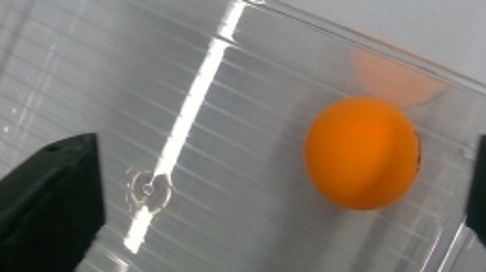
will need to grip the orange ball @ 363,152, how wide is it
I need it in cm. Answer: That'd be about 3.8 cm.
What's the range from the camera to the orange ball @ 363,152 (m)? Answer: 0.131 m, roughly.
